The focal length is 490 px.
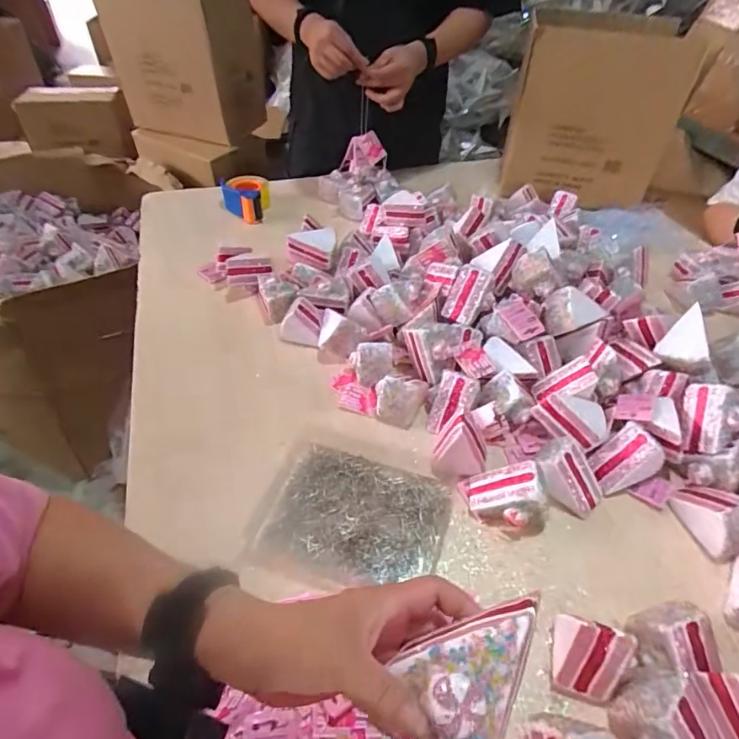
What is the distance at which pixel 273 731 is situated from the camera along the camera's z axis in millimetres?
440

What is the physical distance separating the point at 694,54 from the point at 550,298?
30.35 inches

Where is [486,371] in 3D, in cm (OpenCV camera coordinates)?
(17.3, 0.3, 71.7)

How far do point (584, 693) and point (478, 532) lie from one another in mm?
182

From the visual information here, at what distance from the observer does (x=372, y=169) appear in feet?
3.757

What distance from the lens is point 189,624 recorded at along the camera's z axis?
0.293 meters

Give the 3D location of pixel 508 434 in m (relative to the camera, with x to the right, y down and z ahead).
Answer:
(0.195, 0.091, 0.682)

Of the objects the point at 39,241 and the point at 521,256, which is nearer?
the point at 521,256

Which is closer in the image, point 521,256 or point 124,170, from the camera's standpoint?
point 521,256

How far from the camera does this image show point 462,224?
0.915m

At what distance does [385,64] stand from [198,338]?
69.9cm

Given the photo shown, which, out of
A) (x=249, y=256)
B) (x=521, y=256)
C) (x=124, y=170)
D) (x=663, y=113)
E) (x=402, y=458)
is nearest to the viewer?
(x=402, y=458)

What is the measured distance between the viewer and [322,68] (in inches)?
40.64

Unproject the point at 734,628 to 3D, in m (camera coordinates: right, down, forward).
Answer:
(0.389, 0.276, 0.522)

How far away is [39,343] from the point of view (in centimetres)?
114.8

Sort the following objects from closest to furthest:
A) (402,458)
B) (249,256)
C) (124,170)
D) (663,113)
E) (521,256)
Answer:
(402,458)
(521,256)
(249,256)
(663,113)
(124,170)

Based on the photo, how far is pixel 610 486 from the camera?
62.6cm

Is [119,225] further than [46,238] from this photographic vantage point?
Yes

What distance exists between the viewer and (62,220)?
168.3 centimetres

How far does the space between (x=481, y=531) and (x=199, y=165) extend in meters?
1.504

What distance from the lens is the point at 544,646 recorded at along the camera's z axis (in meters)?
0.500

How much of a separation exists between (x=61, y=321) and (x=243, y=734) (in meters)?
1.007

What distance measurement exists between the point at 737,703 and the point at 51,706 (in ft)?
1.694
